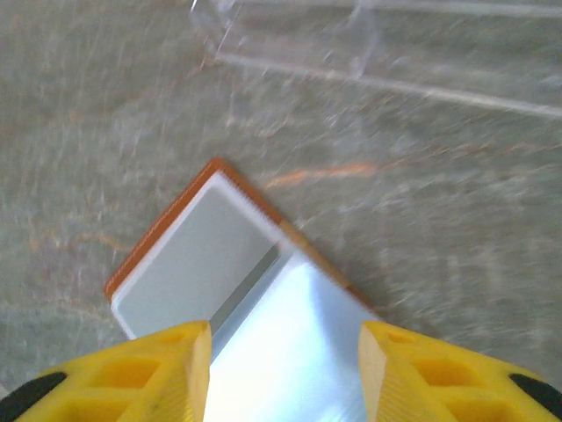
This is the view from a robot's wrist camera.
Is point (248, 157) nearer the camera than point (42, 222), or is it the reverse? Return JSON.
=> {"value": "point (248, 157)"}
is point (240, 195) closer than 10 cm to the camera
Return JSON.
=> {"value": false}
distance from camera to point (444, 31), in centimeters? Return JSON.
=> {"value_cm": 16.2}
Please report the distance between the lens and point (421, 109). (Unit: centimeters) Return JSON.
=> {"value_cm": 15.8}
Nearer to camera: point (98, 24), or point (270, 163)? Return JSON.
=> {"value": "point (270, 163)"}
